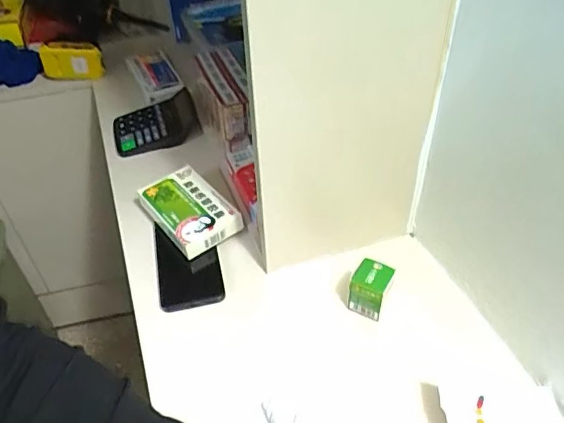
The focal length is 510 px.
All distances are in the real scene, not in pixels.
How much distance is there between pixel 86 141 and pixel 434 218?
2.316 ft

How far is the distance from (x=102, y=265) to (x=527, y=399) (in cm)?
96.8

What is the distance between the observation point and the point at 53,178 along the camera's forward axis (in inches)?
42.48

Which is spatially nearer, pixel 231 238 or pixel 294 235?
pixel 231 238

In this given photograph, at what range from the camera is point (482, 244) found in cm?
58.6

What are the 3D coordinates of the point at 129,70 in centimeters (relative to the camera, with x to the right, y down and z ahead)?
(-27.8, -25.6, 90.7)

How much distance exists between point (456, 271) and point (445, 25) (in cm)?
28.2

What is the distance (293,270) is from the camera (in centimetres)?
66.7

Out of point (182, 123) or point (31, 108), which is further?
point (31, 108)

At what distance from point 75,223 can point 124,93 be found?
1.285 ft

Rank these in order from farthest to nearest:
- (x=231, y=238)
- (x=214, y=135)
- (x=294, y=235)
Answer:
(x=294, y=235)
(x=214, y=135)
(x=231, y=238)

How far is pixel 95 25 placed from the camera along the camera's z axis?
94.1 centimetres

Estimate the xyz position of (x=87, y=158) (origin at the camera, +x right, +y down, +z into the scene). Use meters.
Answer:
(-0.406, -0.111, 1.039)

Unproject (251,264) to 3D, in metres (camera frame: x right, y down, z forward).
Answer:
(-0.039, 0.067, 0.647)

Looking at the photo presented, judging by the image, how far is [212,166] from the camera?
80.4 centimetres

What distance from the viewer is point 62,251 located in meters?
1.186

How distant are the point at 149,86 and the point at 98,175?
0.266m

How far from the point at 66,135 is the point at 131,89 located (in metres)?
0.196

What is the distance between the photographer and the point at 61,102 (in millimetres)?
954

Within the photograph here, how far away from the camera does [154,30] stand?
1036mm

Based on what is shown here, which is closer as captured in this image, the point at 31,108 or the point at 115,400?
the point at 115,400

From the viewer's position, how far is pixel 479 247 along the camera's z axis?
59.0 cm

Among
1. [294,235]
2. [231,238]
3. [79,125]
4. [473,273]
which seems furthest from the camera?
[79,125]
